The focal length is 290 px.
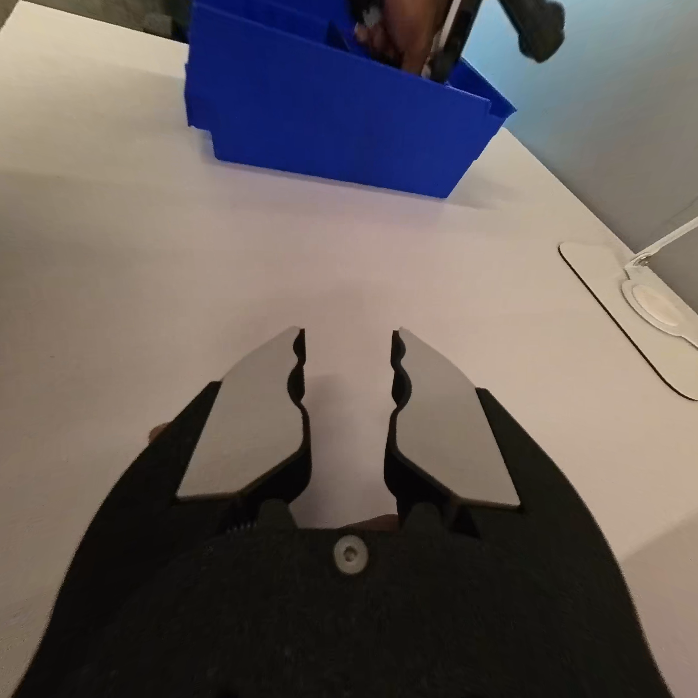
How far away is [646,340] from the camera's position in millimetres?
312

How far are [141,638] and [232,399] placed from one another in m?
0.051

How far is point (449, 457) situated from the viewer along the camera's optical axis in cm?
6.9

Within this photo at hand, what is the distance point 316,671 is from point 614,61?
76.0 cm

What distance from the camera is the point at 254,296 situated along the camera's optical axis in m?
0.202

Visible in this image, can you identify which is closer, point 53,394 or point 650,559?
point 53,394

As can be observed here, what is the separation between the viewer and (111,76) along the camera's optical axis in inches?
11.49

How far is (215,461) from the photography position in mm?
67

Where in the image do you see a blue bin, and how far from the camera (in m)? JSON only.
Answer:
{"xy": [340, 124], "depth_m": 0.259}

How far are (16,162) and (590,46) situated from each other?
770 millimetres

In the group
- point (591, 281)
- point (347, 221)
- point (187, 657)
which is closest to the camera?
point (187, 657)

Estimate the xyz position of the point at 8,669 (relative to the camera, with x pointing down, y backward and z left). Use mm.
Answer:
(104, -95, 111)

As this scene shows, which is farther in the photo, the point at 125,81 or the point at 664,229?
the point at 664,229

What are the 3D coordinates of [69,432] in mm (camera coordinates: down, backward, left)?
(38, -133, 127)

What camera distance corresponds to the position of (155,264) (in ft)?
0.630

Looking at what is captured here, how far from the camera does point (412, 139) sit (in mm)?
282

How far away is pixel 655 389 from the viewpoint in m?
0.276

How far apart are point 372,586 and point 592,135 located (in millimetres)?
712
